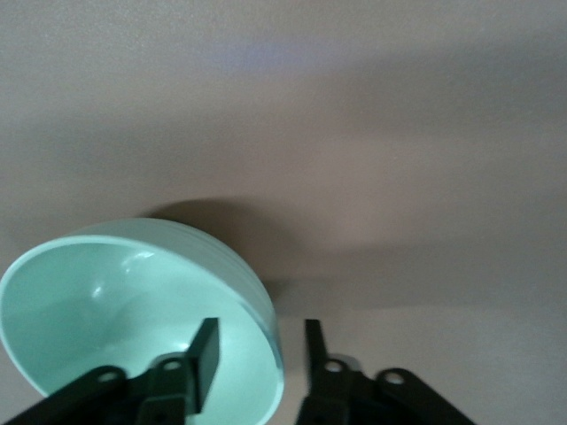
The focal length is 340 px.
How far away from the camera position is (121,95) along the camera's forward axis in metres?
0.162

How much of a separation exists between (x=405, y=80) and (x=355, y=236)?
8.0cm

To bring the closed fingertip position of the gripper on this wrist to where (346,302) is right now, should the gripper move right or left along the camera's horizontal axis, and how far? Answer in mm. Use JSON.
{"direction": "right", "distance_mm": 47}

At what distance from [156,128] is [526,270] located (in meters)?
0.205

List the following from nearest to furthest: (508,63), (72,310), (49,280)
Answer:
(508,63) → (49,280) → (72,310)

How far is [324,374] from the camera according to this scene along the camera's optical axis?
11.2cm

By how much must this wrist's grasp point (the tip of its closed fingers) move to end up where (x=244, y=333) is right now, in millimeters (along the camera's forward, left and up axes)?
(38, 14, -11)

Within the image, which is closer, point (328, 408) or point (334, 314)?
point (328, 408)

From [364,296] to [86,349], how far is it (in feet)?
0.542

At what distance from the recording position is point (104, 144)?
0.572ft

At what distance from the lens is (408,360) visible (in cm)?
22.0

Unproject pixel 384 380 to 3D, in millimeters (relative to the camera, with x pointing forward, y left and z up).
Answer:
(108, -31, -53)

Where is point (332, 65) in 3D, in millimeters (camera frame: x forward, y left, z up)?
(146, -20, 64)

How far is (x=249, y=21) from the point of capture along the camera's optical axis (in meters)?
0.142

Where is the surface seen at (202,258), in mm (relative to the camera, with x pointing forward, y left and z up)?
(138, 34, -18)

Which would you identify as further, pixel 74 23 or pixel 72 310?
pixel 72 310

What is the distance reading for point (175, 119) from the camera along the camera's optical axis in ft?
0.539

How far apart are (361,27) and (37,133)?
0.167 metres

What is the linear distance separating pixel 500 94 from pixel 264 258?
138mm

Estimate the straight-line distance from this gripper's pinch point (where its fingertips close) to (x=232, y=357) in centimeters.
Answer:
5.2

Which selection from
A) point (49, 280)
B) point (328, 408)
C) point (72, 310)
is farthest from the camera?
point (72, 310)

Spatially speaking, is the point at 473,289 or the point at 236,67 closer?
the point at 236,67

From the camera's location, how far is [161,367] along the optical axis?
0.376ft

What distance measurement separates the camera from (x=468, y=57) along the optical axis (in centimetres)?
13.9

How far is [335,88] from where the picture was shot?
15.0 centimetres

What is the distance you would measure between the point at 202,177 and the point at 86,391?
0.346 ft

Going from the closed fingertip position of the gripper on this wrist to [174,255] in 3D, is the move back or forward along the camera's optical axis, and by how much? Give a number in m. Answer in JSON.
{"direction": "back", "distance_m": 0.033}
